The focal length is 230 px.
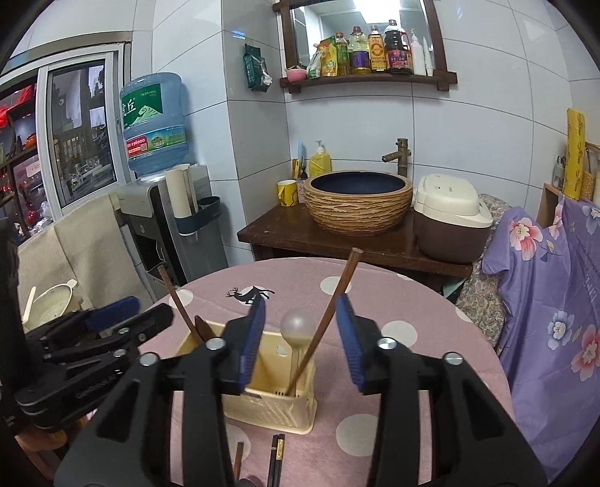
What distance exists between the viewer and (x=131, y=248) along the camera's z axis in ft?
2.82

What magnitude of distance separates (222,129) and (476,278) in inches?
37.79

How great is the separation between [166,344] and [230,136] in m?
0.68

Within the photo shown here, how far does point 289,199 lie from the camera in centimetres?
101.6

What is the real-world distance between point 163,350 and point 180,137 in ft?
2.40

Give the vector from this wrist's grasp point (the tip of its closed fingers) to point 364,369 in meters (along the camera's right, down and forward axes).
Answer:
(0.020, 0.006, -0.062)

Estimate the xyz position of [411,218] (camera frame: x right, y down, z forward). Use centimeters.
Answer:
(42.1, -9.1, 80.0)

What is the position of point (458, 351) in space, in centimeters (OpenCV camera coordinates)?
(28.0, 19.5, 30.5)

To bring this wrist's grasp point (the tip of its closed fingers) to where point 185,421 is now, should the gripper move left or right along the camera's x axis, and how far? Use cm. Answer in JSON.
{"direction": "left", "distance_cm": 3.2}

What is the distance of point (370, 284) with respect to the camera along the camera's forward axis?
1.662ft

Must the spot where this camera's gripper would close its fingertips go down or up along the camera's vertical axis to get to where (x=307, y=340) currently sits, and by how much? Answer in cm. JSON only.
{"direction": "down", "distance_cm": 5.9}

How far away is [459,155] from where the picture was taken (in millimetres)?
752

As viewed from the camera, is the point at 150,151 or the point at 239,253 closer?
the point at 150,151

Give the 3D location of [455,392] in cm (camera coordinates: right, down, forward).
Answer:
(4.8, 4.6, 4.8)

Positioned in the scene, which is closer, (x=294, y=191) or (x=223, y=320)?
(x=223, y=320)

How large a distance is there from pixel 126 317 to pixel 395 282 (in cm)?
51.2

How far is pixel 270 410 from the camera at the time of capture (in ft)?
0.62

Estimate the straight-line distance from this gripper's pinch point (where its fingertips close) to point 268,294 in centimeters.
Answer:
39.9

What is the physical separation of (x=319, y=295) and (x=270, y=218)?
505 millimetres

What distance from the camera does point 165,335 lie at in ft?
1.32

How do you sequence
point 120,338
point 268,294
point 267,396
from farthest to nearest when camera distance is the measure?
point 268,294 → point 267,396 → point 120,338

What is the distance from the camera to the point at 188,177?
65.5 cm

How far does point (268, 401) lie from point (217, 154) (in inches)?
32.67

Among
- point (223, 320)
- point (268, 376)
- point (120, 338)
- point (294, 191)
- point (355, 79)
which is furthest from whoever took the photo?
point (294, 191)

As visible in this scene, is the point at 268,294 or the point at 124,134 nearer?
the point at 268,294

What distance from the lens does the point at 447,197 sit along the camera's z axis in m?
0.46

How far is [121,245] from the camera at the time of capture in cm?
81.5
